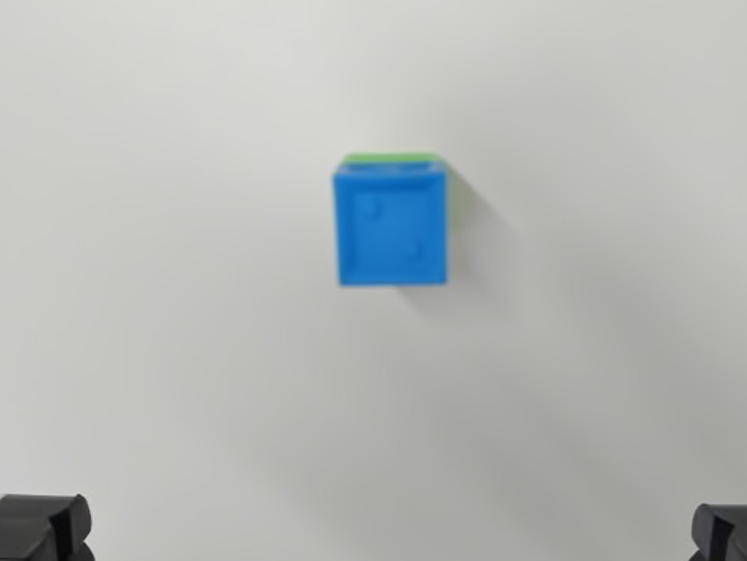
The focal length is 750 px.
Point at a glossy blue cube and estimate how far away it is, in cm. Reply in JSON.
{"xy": [389, 196], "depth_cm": 35.6}
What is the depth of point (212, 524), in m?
0.519
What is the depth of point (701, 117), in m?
0.449
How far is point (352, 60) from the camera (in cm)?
43.8
